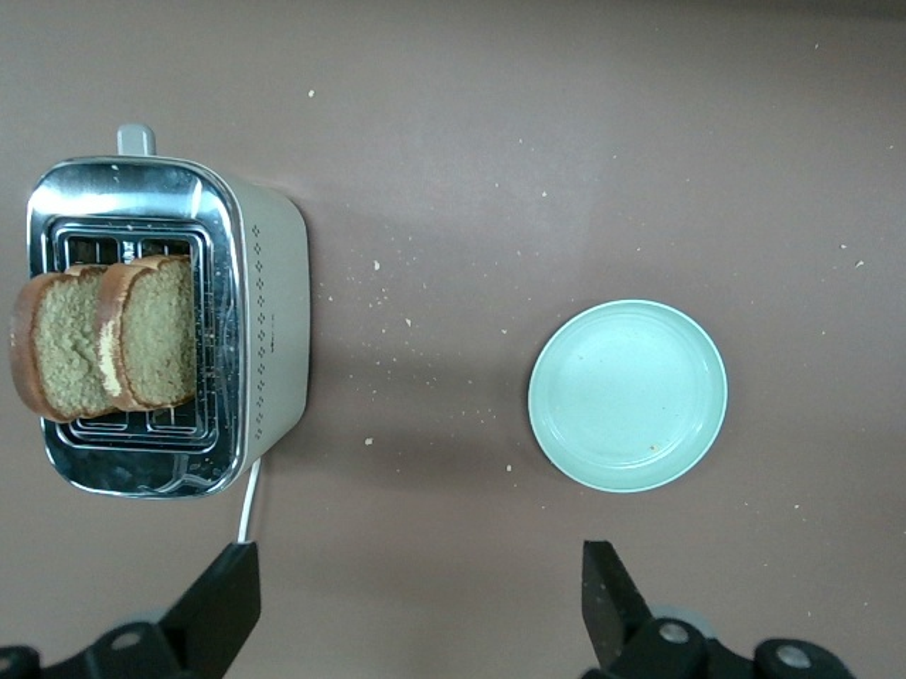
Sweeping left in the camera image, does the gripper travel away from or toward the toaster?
toward

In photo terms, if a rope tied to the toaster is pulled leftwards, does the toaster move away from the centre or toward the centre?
away from the centre

